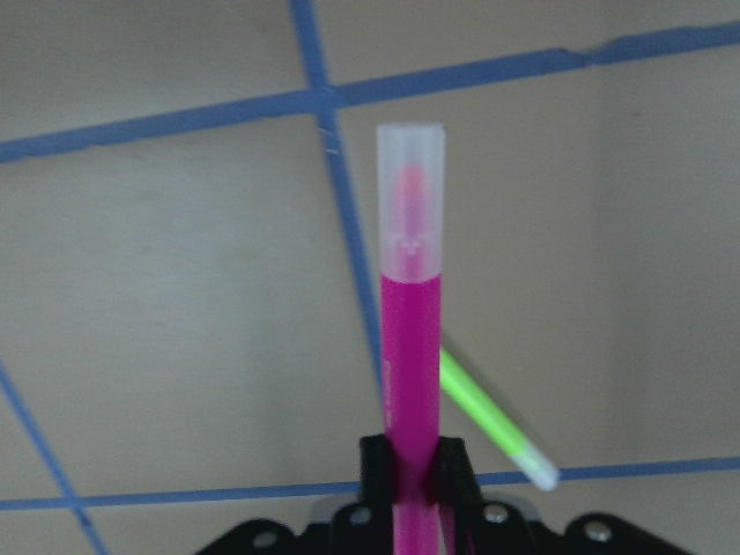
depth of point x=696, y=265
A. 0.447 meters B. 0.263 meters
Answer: B. 0.263 meters
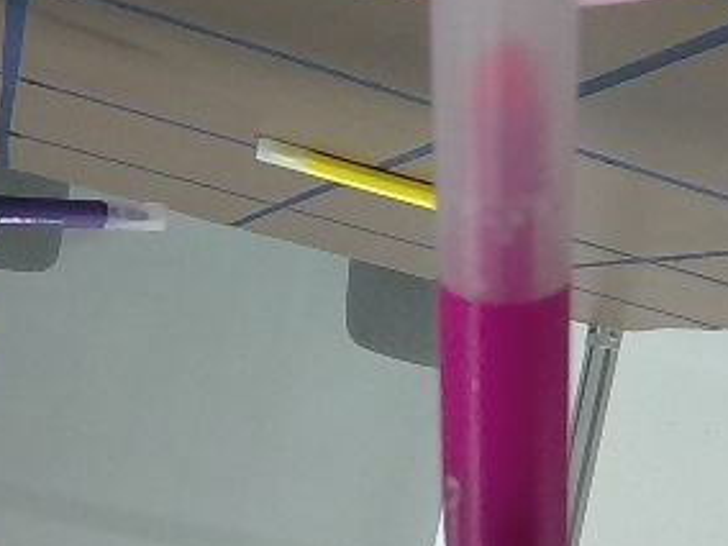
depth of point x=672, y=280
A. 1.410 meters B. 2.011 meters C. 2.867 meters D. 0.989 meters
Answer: D. 0.989 meters
